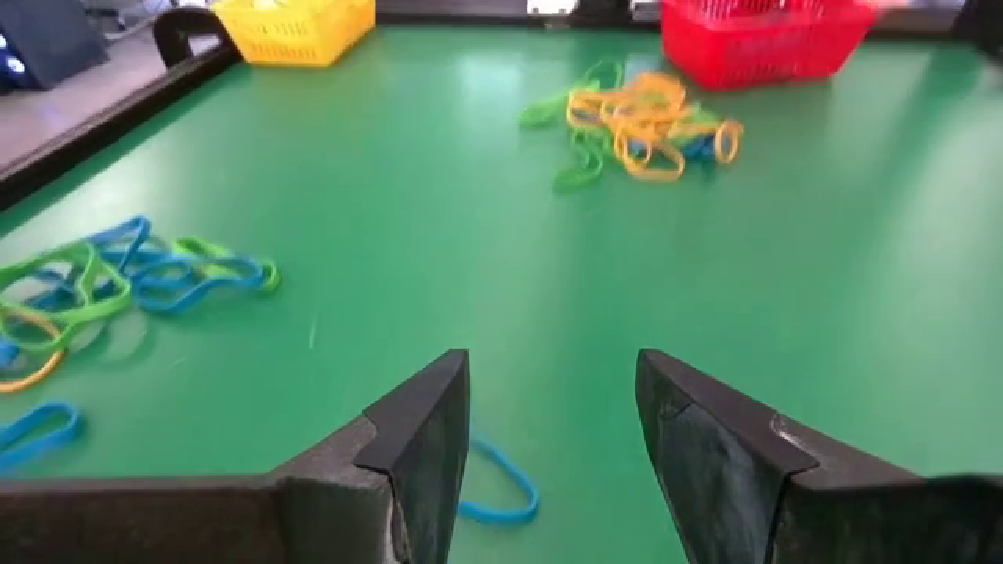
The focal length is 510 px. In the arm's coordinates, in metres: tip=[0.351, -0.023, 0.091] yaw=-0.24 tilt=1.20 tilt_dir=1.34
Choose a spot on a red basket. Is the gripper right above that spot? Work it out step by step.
Red basket: pixel (740, 44)
Going straight down, the gripper lands at: (538, 550)
Offset right in the image ≈ 0.173 m
Offset up in the image ≈ 0.356 m
Image right, in the arm's axes = (cos(yaw), sin(yaw)) = (cos(-0.24), sin(-0.24)) = (0.971, -0.238)
Image up, in the arm's axes = (-sin(yaw), cos(yaw)) = (0.238, 0.971)
Move = offset right × image right + offset up × image up = 0.173 × (0.971, -0.238) + 0.356 × (0.238, 0.971) = (0.253, 0.305) m
Goal = tip + move = (0.351, -0.023) + (0.253, 0.305) = (0.604, 0.282) m
Length of the move = √(0.253² + 0.305²) = 0.396 m
Lined up (within 0.02 m)? 0.396 ≥ 0.02, so no
